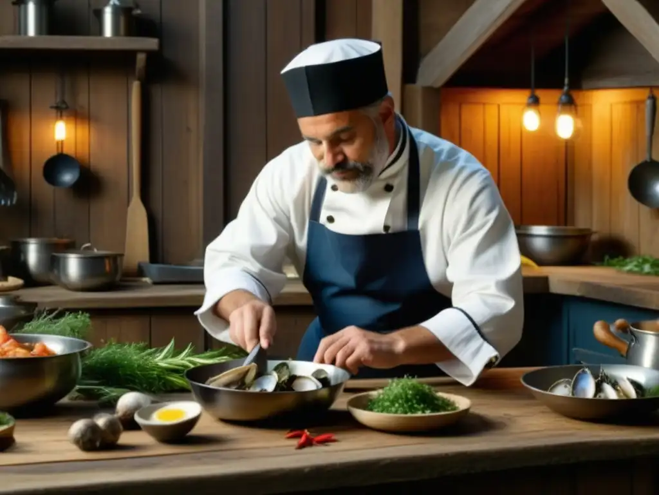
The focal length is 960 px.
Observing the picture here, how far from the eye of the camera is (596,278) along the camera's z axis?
4.31 meters

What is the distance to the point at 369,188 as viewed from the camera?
275 cm

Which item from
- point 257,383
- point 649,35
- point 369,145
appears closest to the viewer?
point 257,383

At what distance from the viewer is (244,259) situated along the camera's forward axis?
2.79m

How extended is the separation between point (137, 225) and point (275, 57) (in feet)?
3.62

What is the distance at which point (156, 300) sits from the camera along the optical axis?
13.4 feet

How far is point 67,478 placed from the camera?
1618 mm

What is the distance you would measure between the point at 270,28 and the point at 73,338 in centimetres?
298

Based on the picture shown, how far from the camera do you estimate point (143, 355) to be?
7.93 feet

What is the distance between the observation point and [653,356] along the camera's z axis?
2.26 metres

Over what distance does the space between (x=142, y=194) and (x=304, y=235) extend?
216 centimetres

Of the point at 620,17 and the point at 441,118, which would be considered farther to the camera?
the point at 441,118

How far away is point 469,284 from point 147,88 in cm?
282

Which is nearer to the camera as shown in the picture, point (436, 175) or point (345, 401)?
point (345, 401)

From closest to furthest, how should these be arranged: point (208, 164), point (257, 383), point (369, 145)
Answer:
point (257, 383)
point (369, 145)
point (208, 164)

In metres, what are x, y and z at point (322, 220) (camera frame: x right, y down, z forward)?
(-0.02, -0.08, 2.86)

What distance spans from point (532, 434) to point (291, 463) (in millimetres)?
545

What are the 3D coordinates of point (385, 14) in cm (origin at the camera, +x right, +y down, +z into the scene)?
(28, -116, 479)

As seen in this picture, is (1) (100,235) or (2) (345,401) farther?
(1) (100,235)

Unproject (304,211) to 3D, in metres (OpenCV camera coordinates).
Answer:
(-0.08, -0.11, 2.89)

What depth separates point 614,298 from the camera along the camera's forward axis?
3986 mm

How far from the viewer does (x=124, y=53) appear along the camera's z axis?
4.75m

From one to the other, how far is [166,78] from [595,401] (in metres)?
3.39
